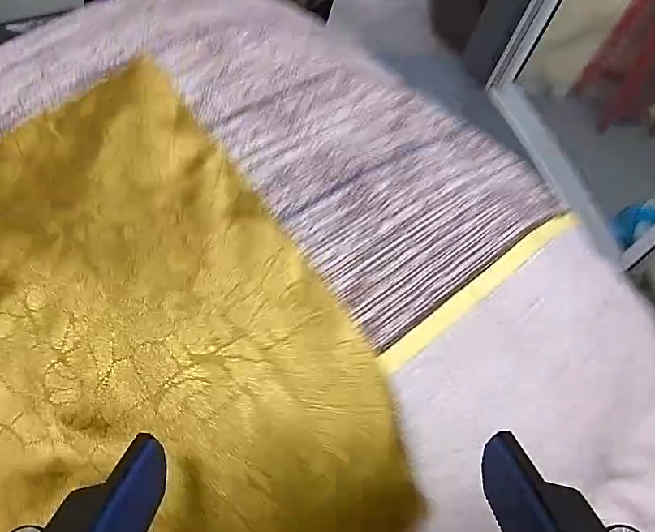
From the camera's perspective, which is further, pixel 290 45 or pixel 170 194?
pixel 290 45

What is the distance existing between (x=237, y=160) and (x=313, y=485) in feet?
0.605

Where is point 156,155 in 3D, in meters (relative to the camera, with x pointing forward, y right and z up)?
(0.178, -0.064, 0.043)

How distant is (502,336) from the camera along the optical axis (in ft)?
0.787

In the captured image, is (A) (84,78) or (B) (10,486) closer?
(B) (10,486)

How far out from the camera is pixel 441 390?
8.83 inches

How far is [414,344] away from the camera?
0.231 m

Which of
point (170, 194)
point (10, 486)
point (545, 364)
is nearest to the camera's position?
point (10, 486)

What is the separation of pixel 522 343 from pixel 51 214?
0.736ft

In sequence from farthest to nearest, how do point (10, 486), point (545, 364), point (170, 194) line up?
point (545, 364), point (170, 194), point (10, 486)

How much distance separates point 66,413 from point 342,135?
21.3cm

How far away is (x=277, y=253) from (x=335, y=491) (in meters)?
0.076

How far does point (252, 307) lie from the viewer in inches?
5.78

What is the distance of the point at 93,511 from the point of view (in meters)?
0.074

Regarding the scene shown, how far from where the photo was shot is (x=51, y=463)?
0.126m

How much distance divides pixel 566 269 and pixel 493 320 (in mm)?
71

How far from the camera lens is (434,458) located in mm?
214

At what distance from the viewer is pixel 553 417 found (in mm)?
232

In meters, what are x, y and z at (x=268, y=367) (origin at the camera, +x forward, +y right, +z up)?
(0.138, -0.017, -0.029)

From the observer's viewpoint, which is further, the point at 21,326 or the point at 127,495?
the point at 21,326

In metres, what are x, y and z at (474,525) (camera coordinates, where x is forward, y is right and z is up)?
(0.208, 0.072, -0.123)

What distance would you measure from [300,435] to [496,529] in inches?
5.75

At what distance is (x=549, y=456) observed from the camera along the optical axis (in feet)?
0.735
